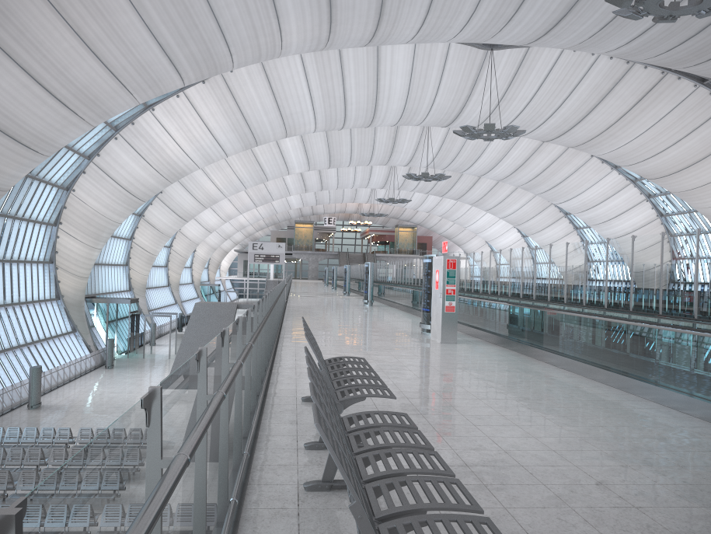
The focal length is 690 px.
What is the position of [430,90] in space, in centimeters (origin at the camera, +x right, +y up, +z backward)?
(462, 1079, -4211)

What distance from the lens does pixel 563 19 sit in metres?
27.9

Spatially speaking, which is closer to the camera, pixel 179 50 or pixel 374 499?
pixel 374 499

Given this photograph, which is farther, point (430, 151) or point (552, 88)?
point (430, 151)

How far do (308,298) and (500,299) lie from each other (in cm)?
1811

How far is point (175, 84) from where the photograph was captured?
28146mm

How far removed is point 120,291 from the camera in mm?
57519

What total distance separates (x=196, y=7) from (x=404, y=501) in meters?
23.5

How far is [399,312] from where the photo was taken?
82.4 ft

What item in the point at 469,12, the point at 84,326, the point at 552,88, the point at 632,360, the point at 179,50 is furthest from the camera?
the point at 84,326

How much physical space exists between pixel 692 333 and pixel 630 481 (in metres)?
3.24

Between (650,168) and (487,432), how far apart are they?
4668cm

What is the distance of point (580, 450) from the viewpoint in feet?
18.5

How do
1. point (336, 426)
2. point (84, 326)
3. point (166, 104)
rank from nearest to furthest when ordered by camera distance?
point (336, 426) < point (166, 104) < point (84, 326)

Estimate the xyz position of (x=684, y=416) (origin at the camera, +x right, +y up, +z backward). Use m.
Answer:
(3.46, -1.57, -7.20)

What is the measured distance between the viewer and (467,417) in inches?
269

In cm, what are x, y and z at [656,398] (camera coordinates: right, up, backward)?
(350, -152, -794)

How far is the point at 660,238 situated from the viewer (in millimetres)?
11022

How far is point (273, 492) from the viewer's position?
4343 mm

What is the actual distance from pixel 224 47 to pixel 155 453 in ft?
86.5

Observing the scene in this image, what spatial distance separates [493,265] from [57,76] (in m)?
16.0

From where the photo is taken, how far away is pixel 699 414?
7091 millimetres

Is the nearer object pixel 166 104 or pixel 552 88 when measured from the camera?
pixel 166 104
